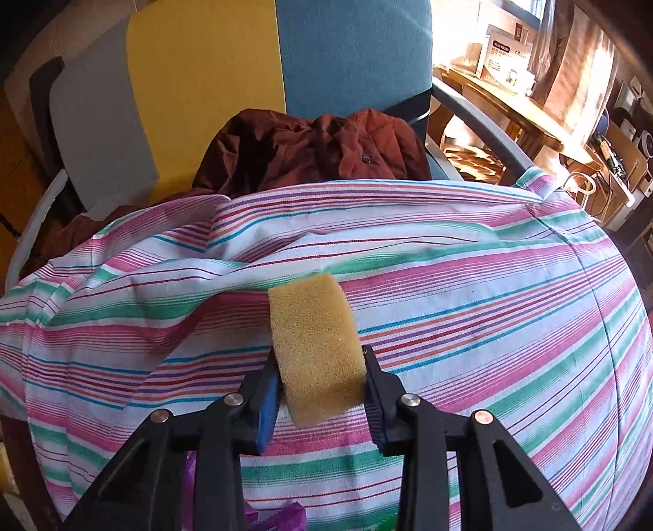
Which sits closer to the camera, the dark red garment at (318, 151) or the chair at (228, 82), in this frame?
dark red garment
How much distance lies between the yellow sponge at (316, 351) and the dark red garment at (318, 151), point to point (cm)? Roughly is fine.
26
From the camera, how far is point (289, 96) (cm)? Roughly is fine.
45
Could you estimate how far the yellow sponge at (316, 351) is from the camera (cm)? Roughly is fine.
10
